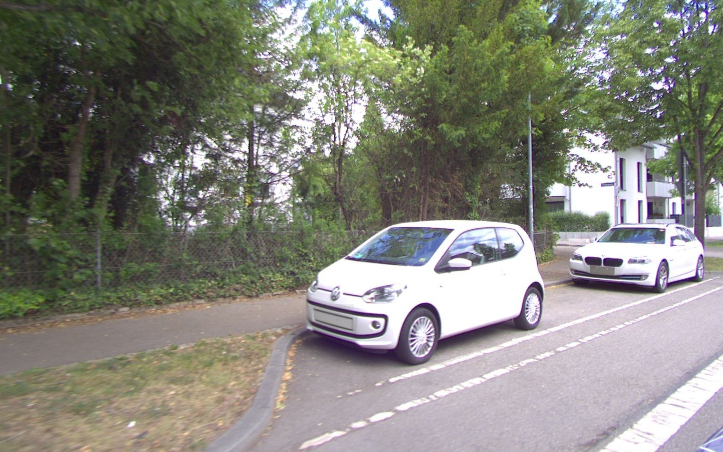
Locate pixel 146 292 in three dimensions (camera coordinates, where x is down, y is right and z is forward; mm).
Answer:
(940, -3193, 6787)

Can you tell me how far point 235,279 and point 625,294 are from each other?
7.68 meters

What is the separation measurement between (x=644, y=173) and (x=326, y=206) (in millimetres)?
34040

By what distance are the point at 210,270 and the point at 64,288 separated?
2086 mm

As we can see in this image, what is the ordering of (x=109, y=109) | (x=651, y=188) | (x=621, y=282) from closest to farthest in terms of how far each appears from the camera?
(x=109, y=109)
(x=621, y=282)
(x=651, y=188)

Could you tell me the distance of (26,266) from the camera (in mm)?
5980

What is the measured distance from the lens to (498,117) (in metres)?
10.4

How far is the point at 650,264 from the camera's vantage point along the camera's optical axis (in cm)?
997

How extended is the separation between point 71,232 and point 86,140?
4.19 feet

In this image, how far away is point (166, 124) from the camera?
7877 millimetres

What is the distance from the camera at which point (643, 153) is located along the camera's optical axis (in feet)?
118

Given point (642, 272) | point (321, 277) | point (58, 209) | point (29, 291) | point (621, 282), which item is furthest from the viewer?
point (621, 282)

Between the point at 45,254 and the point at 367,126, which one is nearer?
the point at 45,254

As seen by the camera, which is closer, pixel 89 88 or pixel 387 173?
pixel 89 88

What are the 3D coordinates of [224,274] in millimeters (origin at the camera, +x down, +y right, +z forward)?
(768, -2286, 7659)

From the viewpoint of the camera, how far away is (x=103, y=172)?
22.2 feet

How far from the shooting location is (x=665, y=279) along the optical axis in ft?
33.6

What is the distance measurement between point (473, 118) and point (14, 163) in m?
8.76

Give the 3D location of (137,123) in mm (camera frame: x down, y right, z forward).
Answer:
(-1524, -3455, 7003)

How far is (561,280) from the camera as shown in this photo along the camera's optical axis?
36.9ft

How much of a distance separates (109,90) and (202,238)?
8.19 ft

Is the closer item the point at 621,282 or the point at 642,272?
the point at 642,272

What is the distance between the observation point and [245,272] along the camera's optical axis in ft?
26.1
